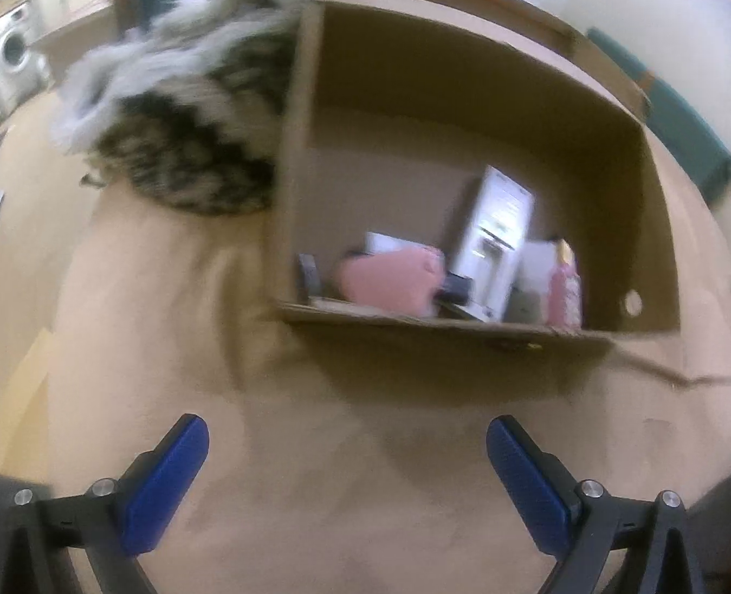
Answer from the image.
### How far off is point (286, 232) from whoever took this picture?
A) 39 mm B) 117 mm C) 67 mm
B) 117 mm

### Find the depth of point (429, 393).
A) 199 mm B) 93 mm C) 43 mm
A) 199 mm

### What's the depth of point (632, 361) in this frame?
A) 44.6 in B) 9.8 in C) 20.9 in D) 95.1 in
B) 9.8 in

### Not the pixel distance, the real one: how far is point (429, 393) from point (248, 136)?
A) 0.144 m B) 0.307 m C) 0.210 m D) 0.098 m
C) 0.210 m

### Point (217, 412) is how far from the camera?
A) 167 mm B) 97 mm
A) 167 mm

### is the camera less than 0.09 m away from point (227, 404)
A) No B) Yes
A) No

